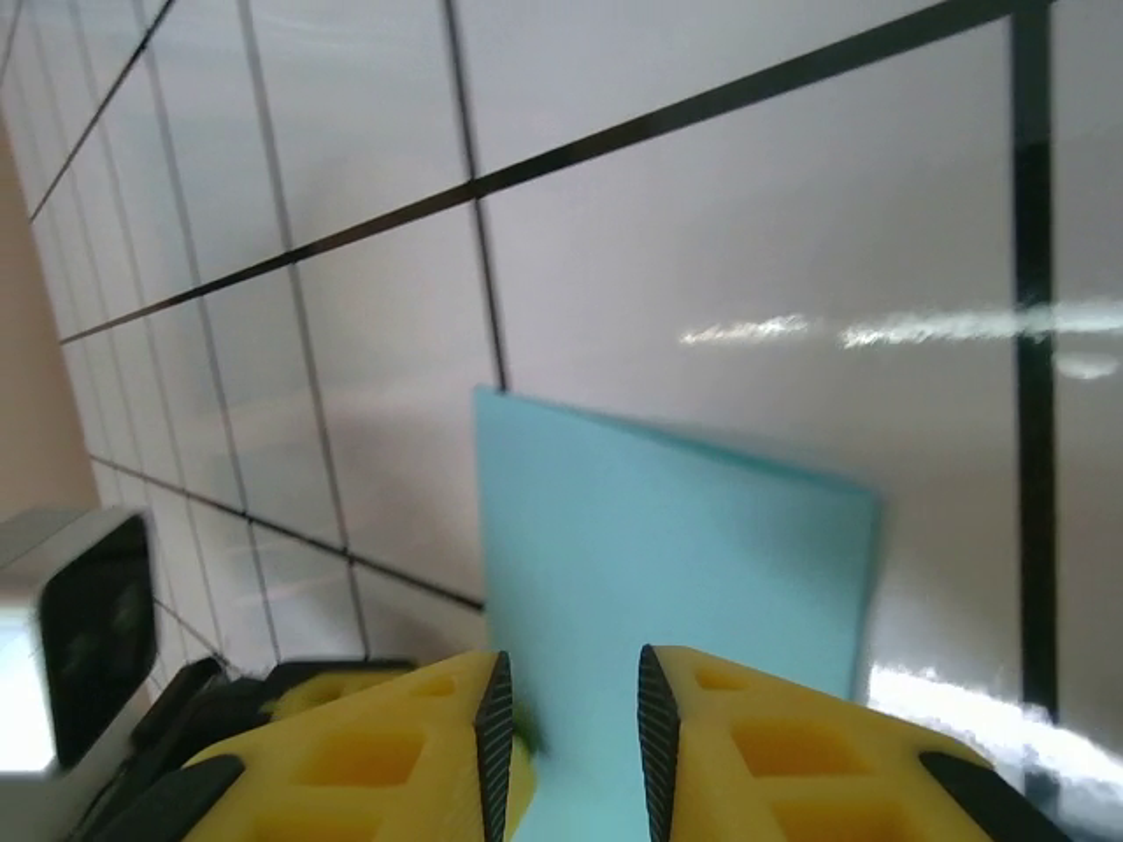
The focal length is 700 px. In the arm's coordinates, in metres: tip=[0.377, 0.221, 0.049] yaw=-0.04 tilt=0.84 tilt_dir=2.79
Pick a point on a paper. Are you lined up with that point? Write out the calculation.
Paper: at (676, 562)
Where the gripper would land if lowered straight down: (736, 593)
Gap right in the picture ≈ -0.012 m
Gap up in the picture ≈ 0.003 m
Picture right, in the arm's axes = (cos(yaw), sin(yaw)) = (cos(-0.04), sin(-0.04)) = (0.999, -0.040)
Picture up, in the arm's axes = (-sin(yaw), cos(yaw)) = (0.040, 0.999)
Move = gap right × picture right + gap up × picture up = -0.012 × (0.999, -0.040) + 0.003 × (0.040, 0.999) = (-0.012, 0.003) m
New position = tip + move = (0.377, 0.221) + (-0.012, 0.003) = (0.365, 0.224) m
Distance to move = √((-0.012)² + 0.003²) = 0.012 m
Lined up (within 0.02 m)? 0.012 < 0.02, so yes
